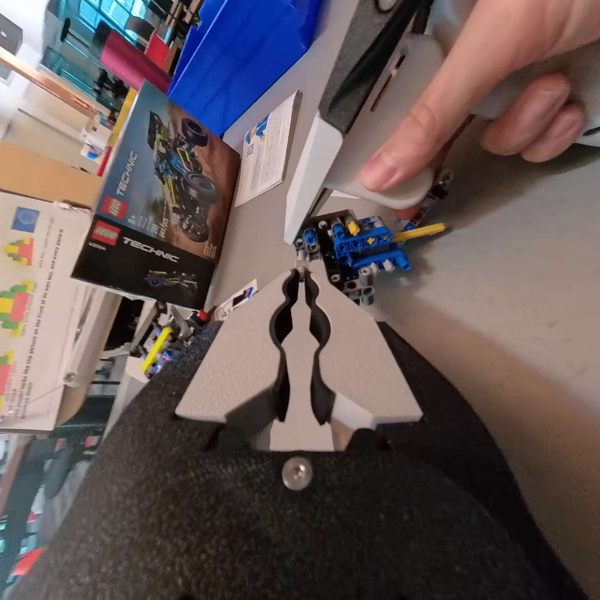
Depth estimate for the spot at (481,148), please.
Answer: 0.150 m
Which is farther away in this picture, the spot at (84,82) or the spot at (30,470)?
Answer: the spot at (84,82)
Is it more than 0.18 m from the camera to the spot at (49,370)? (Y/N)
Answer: Y
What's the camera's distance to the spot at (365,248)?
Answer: 0.142 m
